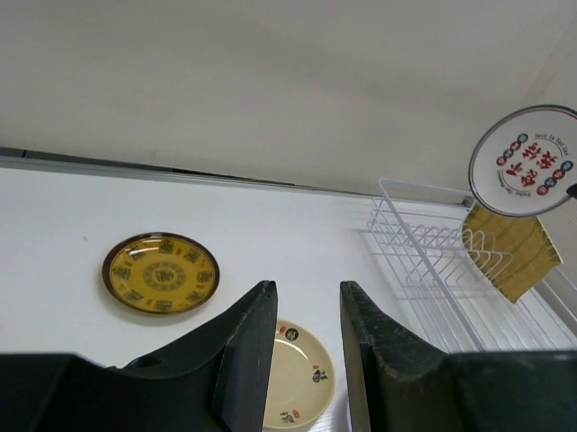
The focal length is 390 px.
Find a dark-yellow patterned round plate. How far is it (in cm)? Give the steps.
Position in the image: (157, 273)
Endpoints: (102, 273), (218, 273)
Size in the image = 218 − 102 = 116 px
Physical size ≈ 14.2 cm
Distance from the camera = focal length × physical size / size in the image = 390 × 14.2 / 116 = 47.7 cm
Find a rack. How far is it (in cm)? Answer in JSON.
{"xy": [452, 306], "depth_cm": 66.0}
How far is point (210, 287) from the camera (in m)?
0.521
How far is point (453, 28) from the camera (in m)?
0.715
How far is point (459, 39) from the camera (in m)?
0.734
